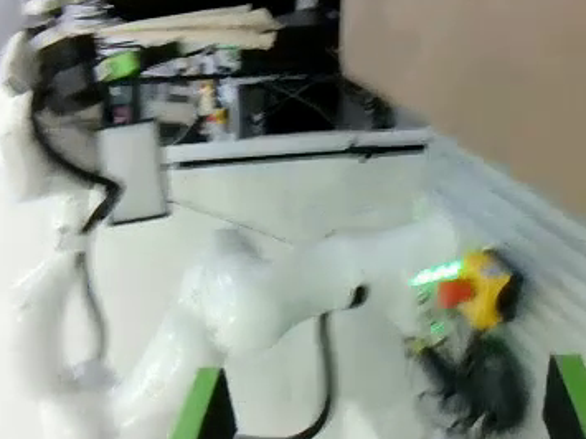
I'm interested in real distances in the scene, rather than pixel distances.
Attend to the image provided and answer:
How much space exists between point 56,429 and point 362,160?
759mm

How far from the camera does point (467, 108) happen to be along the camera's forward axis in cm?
58.5

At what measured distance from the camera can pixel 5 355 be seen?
122.6cm

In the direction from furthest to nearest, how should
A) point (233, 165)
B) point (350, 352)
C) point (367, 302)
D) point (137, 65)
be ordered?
point (350, 352), point (233, 165), point (367, 302), point (137, 65)

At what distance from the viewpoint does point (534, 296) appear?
0.72 meters

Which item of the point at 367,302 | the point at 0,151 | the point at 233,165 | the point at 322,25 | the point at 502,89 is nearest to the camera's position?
the point at 502,89

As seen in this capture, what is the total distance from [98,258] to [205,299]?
44.1 cm

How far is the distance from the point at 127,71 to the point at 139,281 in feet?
2.08

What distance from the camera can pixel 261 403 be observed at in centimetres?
132.2

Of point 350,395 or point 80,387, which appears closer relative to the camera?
point 80,387

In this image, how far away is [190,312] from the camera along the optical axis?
81.6 centimetres

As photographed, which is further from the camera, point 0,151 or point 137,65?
point 0,151

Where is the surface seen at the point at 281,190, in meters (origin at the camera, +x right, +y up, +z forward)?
(-0.024, 0.057, 1.178)

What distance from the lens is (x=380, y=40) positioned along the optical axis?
2.565 ft

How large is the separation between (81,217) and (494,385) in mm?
639

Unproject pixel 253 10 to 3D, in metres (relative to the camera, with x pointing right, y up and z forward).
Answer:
(-0.147, 0.702, 1.941)

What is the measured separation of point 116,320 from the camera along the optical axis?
1186 mm

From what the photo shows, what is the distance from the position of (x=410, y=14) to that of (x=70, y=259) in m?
0.59

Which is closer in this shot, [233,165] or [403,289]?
[403,289]

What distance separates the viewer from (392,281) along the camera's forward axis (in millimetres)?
855

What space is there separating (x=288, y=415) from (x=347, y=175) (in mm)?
570

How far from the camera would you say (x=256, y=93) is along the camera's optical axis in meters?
3.49

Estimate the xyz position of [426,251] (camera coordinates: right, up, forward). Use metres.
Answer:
(0.195, -0.048, 0.862)
